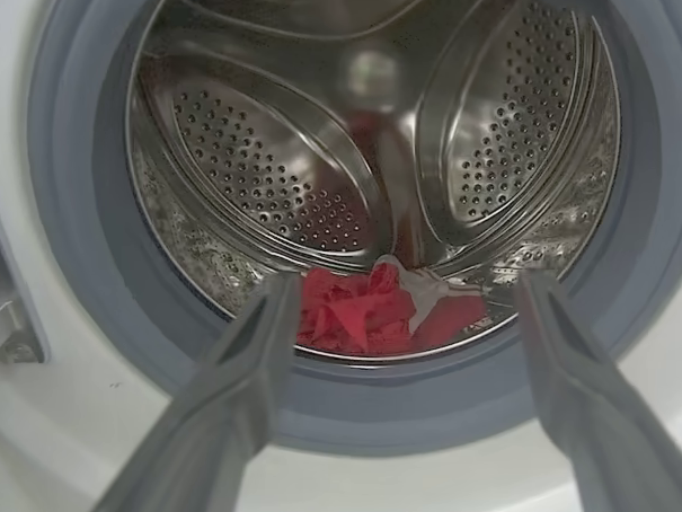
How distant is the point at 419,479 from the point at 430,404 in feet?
0.182

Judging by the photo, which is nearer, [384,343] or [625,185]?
[625,185]

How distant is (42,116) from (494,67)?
490 millimetres

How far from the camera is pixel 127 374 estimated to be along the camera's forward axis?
13.48 inches

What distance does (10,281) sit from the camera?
0.310m

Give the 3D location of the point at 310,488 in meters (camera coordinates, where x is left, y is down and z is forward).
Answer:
(0.020, 0.158, 0.381)

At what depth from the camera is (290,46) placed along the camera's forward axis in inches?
24.23

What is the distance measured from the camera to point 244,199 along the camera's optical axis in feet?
2.352

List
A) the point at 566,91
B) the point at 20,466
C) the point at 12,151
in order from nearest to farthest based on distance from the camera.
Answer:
the point at 12,151 < the point at 20,466 < the point at 566,91

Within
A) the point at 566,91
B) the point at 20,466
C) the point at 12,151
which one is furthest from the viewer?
the point at 566,91

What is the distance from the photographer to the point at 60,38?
253 mm

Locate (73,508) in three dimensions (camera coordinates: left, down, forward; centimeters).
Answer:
(16.5, 15.8, 36.7)

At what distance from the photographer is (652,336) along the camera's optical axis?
0.313m

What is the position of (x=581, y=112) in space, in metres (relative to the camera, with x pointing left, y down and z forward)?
(-0.287, -0.173, 0.632)

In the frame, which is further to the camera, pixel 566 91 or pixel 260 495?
pixel 566 91

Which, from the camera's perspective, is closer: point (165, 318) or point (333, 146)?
point (165, 318)

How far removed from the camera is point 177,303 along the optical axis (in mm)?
381

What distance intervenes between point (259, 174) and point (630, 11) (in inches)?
20.58

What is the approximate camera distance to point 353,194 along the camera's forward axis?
70.1 cm

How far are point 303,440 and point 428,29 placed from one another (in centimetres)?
45.4

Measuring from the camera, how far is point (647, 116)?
0.263 meters

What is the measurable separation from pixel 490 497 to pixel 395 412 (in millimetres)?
97

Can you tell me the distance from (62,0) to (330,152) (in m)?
0.437
